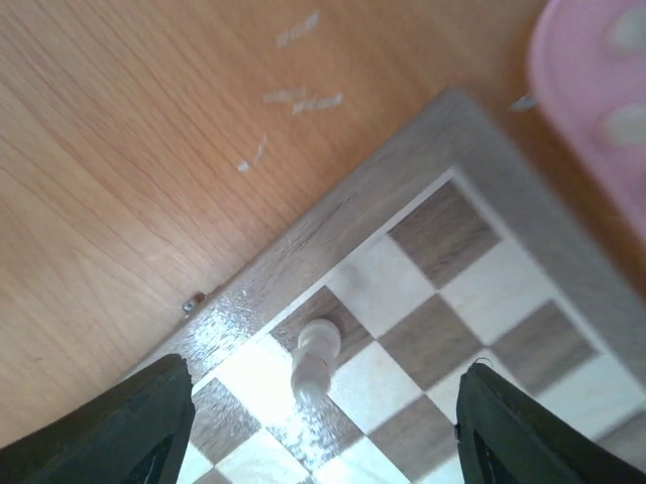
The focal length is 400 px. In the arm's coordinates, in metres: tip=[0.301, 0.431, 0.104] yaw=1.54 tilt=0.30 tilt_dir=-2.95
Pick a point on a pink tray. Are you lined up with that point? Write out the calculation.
Pink tray: pixel (581, 81)
Spot straight below the gripper: (339, 304)
Offset right in the image ≈ 0.093 m
Offset up in the image ≈ 0.087 m
Image right, in the arm's axes = (cos(yaw), sin(yaw)) = (cos(1.54), sin(1.54)) = (0.031, 1.000)
Image up, in the arm's axes = (-sin(yaw), cos(yaw)) = (-1.000, 0.031)
Move = offset right × image right + offset up × image up = 0.093 × (0.031, 1.000) + 0.087 × (-1.000, 0.031) = (-0.084, 0.096) m
New position = tip + move = (0.301, 0.431) + (-0.084, 0.096) = (0.217, 0.527) m
Distance to move = √((-0.084)² + 0.096²) = 0.128 m
Lined up (within 0.02 m)? 0.128 ≥ 0.02, so no
